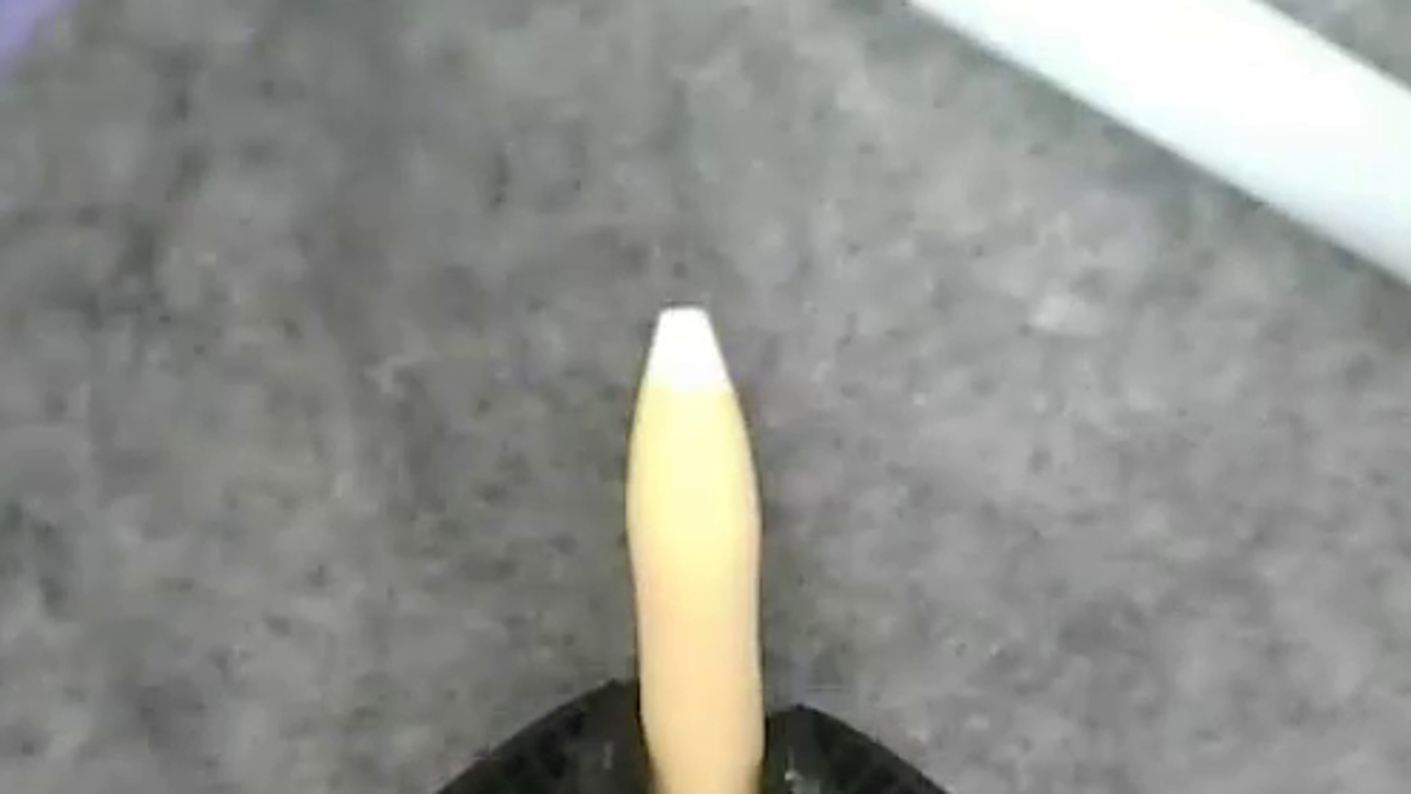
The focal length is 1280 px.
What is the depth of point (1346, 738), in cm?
12.6
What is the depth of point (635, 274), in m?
0.110
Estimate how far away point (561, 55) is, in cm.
10.4
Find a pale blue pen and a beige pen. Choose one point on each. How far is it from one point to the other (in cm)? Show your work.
Pale blue pen: at (1221, 75), depth ≈ 10.2 cm
Beige pen: at (695, 527), depth ≈ 10.6 cm
Offset across the image ≈ 5.5 cm
Depth offset = 10.6 − 10.2 = 0.4 cm
Total distance = √(offset across the image² + depth offset²) = √(5.5² + 0.4²) = 5.5 cm
